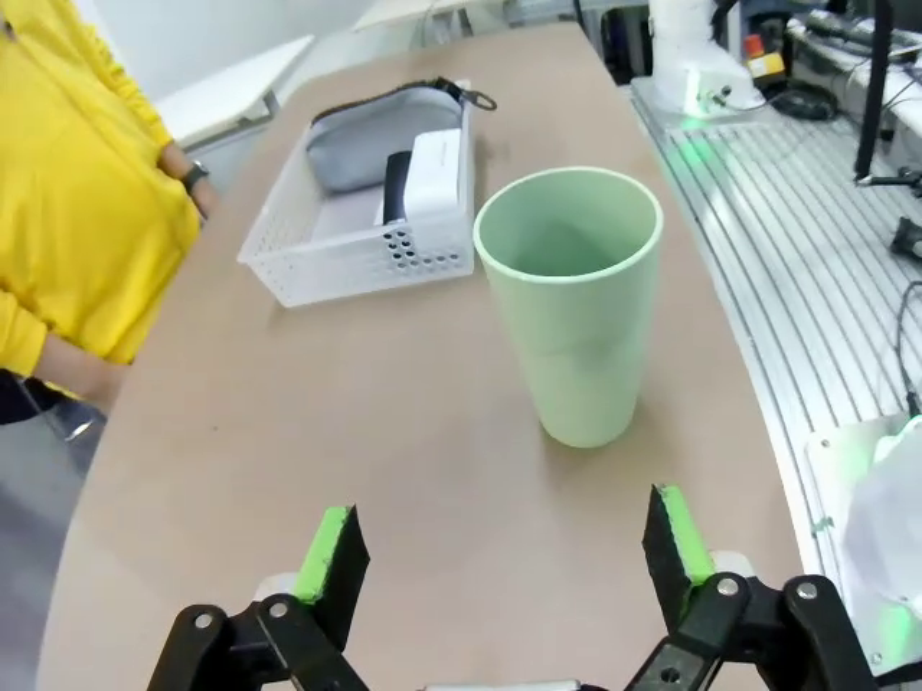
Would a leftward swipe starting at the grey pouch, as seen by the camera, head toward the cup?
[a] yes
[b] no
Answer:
b
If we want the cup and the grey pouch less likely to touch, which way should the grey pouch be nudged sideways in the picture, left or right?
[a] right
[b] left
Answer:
b
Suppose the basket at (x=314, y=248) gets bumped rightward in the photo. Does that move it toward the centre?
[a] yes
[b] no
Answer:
a
